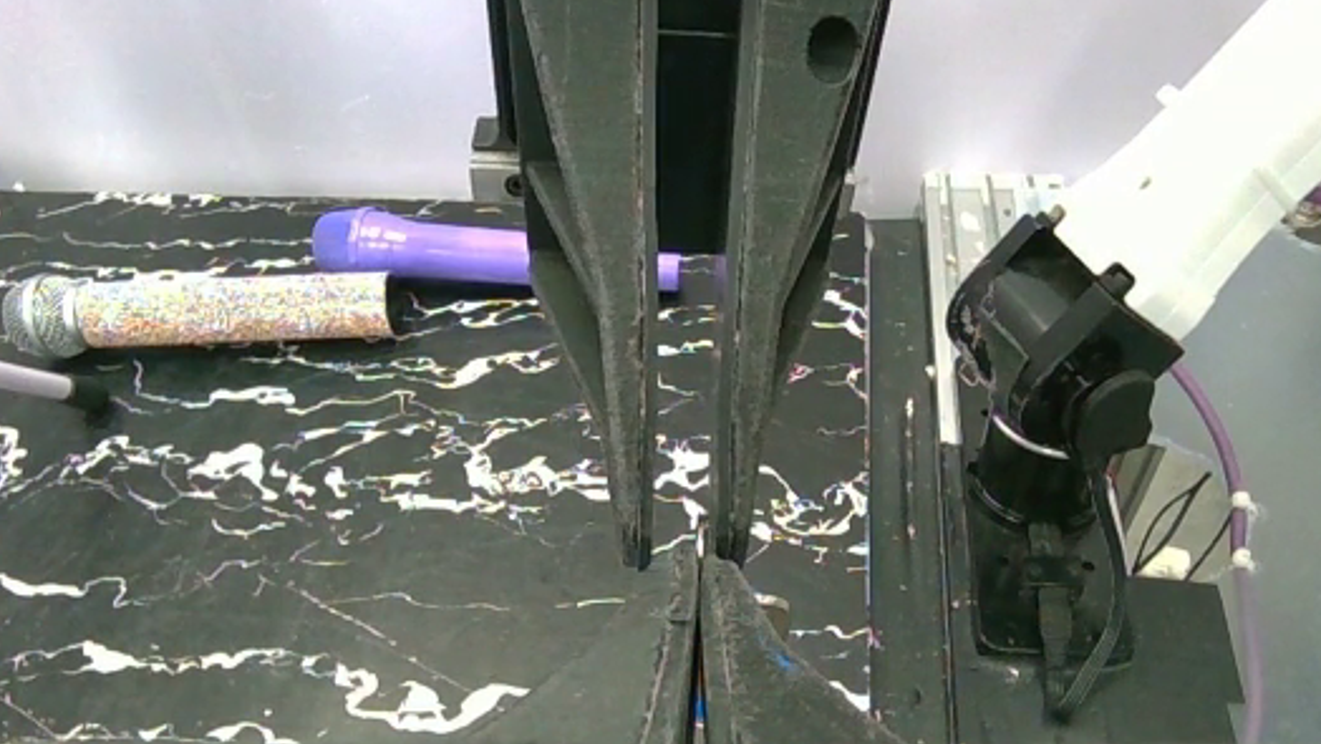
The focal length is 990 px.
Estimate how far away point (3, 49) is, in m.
0.703
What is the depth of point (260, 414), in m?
0.569
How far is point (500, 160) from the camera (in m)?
0.196
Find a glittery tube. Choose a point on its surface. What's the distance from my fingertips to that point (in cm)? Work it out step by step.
Where the fingertips would meet: at (697, 578), depth ≈ 14.9 cm
Glittery tube: at (187, 308), depth ≈ 58.4 cm
Forward = object depth - fingertip depth = 58.4 - 14.9 = 43.5 cm
Right of the fingertips ≈ -30.9 cm
Down from the fingertips ≈ -10.6 cm
Total distance = √(forward² + right² + down²) = √(43.5² + (-30.9)² + (-10.6)²) = 54.4 cm
